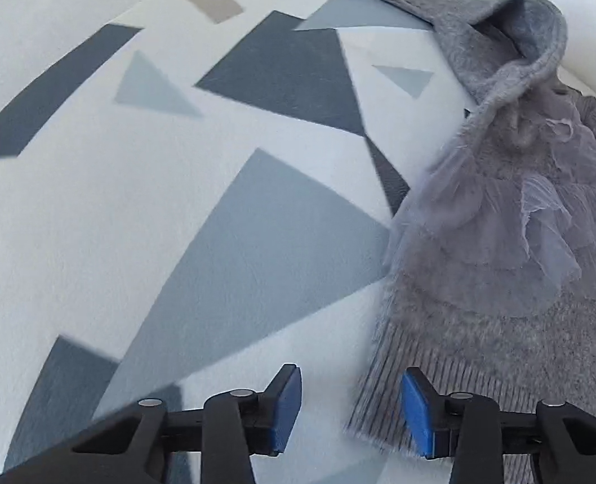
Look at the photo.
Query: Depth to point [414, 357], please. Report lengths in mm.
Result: 162 millimeters
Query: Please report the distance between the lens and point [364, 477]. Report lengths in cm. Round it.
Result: 14 centimeters
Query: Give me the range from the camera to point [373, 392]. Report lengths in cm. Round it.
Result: 16 centimeters
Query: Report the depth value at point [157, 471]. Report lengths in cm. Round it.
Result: 7 centimeters
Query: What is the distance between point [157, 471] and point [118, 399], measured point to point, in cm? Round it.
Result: 7 centimeters
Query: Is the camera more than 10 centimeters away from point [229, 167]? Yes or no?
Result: yes
